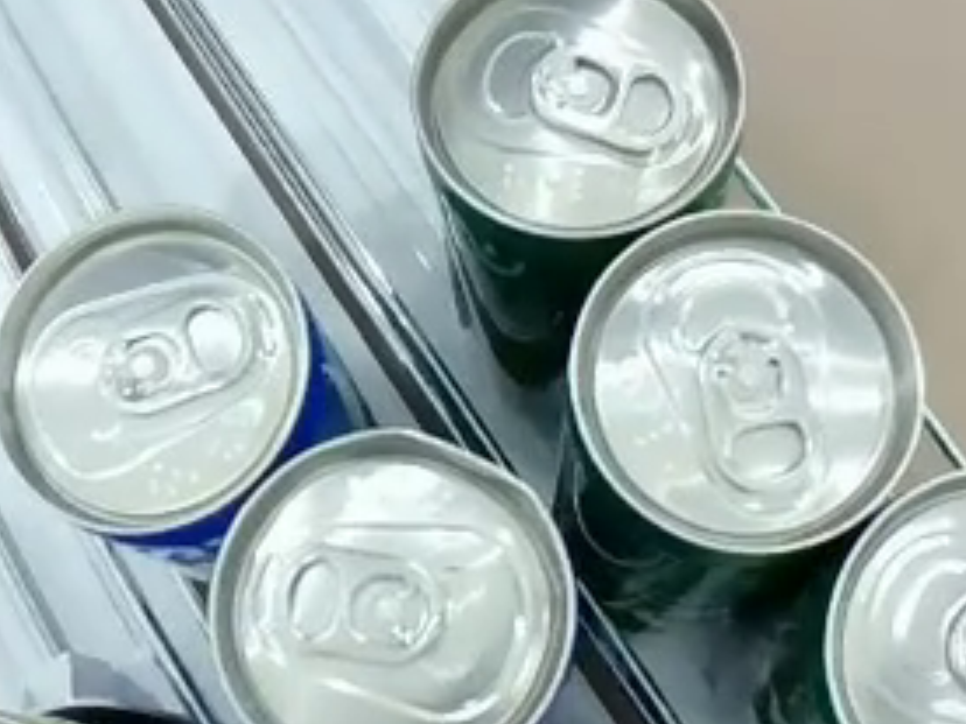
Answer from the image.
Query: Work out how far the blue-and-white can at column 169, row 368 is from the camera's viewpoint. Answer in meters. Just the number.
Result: 0.187
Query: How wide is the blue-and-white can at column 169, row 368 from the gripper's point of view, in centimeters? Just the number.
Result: 5.0
